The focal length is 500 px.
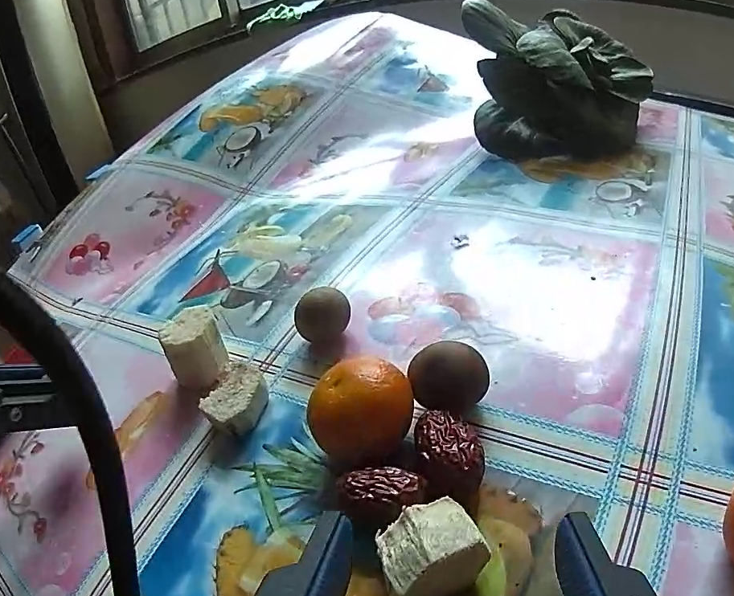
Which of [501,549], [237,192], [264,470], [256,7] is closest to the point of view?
[501,549]

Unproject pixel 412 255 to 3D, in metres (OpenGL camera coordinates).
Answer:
(0.022, 0.022, -0.246)

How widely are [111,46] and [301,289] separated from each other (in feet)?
7.056

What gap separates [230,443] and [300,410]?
0.030 m

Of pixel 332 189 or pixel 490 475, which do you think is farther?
pixel 332 189

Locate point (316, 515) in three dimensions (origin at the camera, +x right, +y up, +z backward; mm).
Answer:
(-17, -66, -142)

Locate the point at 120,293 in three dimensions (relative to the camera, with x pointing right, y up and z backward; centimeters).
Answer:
(-16.5, 1.0, -30.5)

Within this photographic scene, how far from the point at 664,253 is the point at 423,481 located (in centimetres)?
16.9

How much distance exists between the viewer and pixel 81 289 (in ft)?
1.095

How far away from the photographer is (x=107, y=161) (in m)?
1.815

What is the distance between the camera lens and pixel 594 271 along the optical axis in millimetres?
207

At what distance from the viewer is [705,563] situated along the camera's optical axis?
0.097 meters

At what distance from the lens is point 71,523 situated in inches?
6.34

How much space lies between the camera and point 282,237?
0.298 metres

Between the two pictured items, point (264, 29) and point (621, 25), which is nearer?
point (621, 25)

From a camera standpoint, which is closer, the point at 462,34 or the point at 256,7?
the point at 462,34

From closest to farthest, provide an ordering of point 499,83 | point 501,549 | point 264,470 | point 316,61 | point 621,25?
point 501,549 < point 264,470 < point 499,83 < point 316,61 < point 621,25

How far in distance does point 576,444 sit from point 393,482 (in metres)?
0.060

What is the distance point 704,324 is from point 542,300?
70 mm

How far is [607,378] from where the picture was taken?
0.157 metres

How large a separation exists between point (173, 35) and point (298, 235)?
81.11 inches

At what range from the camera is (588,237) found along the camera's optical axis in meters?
0.232

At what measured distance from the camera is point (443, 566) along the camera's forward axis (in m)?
0.099
